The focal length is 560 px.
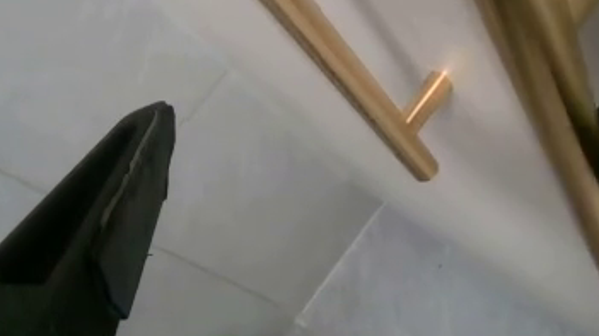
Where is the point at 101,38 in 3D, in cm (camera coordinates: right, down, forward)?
(-19.4, -12.9, 55.8)

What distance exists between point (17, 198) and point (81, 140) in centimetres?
8.2

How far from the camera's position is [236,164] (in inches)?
28.42

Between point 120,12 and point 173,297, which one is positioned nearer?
point 120,12

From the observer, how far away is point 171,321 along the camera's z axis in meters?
0.78

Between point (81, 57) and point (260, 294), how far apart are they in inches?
17.46

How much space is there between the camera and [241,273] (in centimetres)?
81.0

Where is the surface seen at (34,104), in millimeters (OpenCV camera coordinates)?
(-252, -61, 550)

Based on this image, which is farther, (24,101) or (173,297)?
(173,297)

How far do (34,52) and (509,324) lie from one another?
63.4cm

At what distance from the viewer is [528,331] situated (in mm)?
702

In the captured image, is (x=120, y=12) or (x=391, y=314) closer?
(x=120, y=12)

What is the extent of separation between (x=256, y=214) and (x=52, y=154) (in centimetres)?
28.3

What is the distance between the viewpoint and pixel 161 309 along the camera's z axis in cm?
76.1

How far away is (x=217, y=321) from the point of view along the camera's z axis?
0.83 metres

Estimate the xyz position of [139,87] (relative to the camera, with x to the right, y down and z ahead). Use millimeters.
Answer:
(-166, -84, 591)

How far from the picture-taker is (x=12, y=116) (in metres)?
0.55

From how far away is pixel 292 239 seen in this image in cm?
82.6

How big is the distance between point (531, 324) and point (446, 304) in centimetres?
11.9

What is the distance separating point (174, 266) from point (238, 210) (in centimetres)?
10.7

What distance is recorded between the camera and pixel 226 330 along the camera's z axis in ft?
2.78
